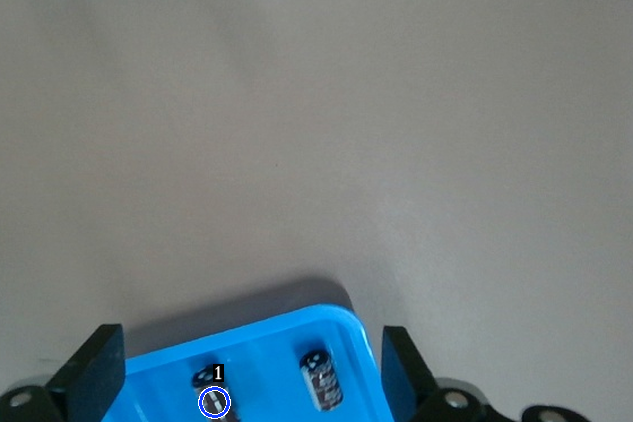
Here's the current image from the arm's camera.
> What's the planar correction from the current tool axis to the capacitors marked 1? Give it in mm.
51mm to the left / 159mm down
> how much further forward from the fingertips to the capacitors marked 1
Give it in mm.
around 224mm
